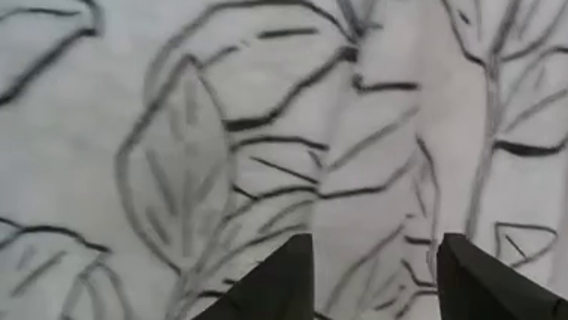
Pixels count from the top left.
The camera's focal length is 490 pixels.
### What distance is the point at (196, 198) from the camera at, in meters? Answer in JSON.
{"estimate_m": 0.115}

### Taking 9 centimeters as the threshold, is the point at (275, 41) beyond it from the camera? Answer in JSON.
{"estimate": true}

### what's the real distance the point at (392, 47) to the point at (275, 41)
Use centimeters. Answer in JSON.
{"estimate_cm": 2.9}

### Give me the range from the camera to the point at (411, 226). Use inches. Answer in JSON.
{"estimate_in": 4.9}

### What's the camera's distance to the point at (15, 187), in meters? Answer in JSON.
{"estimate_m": 0.107}

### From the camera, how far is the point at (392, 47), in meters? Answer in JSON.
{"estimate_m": 0.119}

